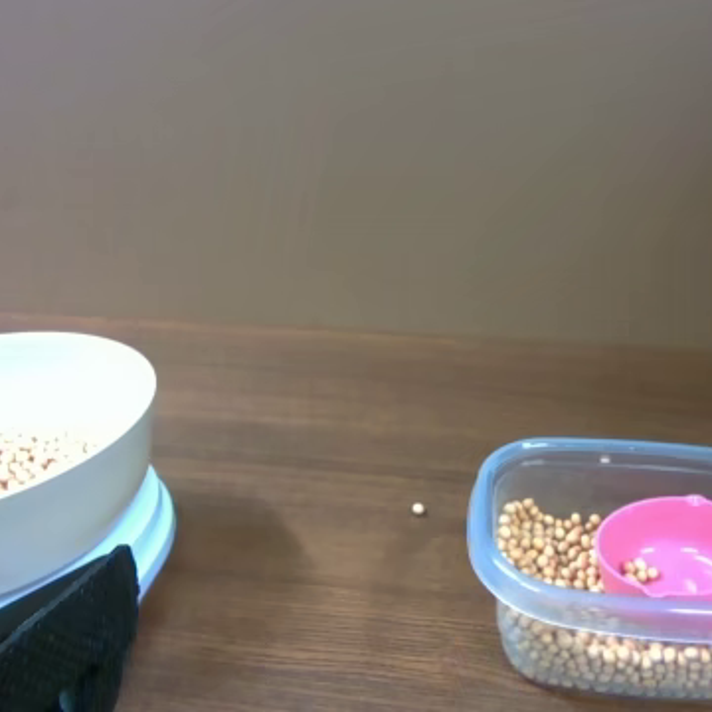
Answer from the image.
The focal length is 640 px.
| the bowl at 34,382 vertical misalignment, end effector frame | 9.3 cm down |
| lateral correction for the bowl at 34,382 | left |
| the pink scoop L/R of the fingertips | right |
